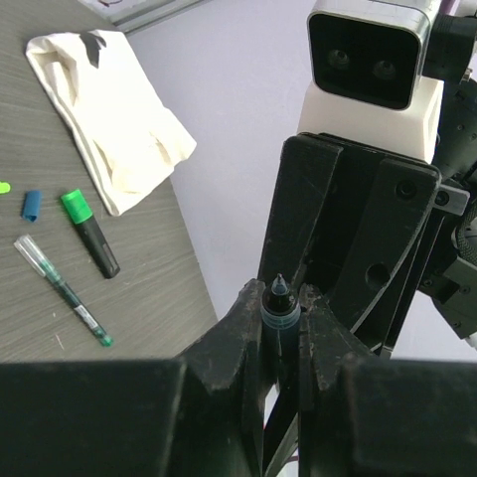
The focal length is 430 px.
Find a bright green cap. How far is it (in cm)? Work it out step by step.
Position in the image: (74, 201)
Opposite edges: (69, 191), (84, 221)
Size in pixels = sqrt((84 - 69)**2 + (221 - 191)**2) = 34 px
True size ~ 3.4 cm
Distance = focal length * true size / size in pixels = 430 * 3.4 / 34 = 43.0 cm
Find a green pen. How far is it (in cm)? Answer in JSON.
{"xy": [27, 247], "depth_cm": 38.7}
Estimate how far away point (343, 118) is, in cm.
18.1
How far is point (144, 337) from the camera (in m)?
0.530
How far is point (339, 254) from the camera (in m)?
0.175
